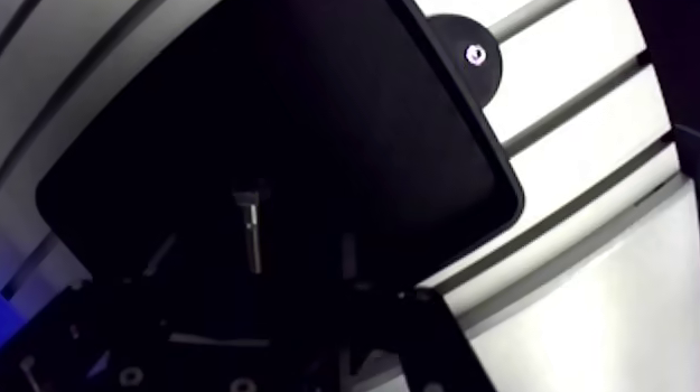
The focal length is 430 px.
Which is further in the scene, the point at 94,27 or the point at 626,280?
the point at 626,280

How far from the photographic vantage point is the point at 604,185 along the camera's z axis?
205 millimetres

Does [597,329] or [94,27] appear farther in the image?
[597,329]

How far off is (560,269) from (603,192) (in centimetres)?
4.9

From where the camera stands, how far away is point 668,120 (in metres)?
0.185

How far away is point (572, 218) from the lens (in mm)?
209

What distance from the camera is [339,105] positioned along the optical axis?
0.178m

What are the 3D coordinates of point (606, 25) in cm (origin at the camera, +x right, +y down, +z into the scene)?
(12.2, -8.2, 16.6)

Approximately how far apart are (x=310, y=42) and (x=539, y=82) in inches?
4.09

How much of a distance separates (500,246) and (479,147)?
0.062 metres

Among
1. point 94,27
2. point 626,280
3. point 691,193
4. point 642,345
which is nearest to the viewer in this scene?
point 94,27

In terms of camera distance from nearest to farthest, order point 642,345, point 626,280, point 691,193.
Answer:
point 691,193 < point 626,280 < point 642,345

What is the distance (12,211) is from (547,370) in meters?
0.347

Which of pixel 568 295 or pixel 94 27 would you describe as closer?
pixel 94 27

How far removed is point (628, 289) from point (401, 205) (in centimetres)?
15.7

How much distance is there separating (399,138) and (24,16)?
0.660 ft

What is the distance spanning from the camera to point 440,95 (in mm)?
177

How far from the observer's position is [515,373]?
0.789 feet

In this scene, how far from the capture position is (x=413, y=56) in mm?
170

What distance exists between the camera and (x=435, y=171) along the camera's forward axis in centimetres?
19.0

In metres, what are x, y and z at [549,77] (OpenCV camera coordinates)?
(0.092, -0.055, 0.178)

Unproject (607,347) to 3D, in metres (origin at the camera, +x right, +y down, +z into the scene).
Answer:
(0.173, 0.100, 0.236)

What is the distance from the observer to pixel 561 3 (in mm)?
166
